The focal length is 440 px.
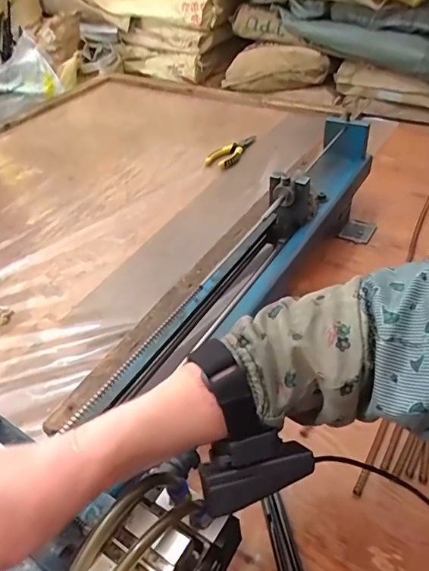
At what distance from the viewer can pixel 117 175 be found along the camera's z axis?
0.929 metres

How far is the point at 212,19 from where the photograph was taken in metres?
1.652

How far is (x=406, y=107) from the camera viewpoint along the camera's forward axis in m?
1.598

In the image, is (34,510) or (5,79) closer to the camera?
(34,510)

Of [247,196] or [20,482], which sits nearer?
[20,482]

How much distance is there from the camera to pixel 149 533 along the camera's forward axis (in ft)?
0.857

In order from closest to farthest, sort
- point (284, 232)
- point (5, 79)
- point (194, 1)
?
point (284, 232)
point (5, 79)
point (194, 1)

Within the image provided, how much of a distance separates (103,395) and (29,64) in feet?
4.396

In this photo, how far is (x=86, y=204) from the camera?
86.3 centimetres

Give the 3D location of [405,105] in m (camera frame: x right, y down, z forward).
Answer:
(0.688, -0.647, 1.595)

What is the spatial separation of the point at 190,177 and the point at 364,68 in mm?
1026

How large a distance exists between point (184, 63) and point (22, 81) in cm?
71.2

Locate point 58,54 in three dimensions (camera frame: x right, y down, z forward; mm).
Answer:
(-637, -944, 1813)

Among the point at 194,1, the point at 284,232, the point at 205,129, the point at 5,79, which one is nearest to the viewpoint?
the point at 284,232

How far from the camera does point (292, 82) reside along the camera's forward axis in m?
1.703

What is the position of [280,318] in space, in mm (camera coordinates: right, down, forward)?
(42, 21, 282)

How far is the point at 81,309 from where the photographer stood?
0.648 m

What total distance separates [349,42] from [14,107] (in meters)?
1.127

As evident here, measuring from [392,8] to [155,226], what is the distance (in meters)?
1.082

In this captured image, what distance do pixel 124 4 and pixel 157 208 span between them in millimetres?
1378

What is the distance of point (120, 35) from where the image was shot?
6.125 ft

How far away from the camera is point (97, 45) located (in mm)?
1948

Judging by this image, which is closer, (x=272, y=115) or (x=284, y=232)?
(x=284, y=232)
